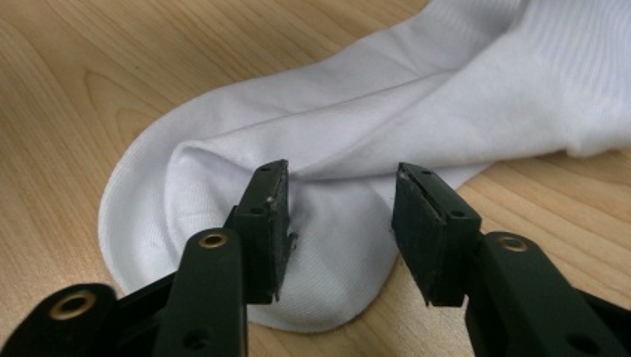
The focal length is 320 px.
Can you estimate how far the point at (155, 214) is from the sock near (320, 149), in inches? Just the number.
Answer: 2.2
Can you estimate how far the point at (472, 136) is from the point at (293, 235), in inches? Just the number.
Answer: 3.0
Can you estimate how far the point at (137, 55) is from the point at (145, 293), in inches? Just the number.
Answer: 5.2
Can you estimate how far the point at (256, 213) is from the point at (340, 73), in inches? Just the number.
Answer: 3.9
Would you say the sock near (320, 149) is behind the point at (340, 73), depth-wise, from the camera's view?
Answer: no
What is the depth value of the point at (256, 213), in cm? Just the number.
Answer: 7.1
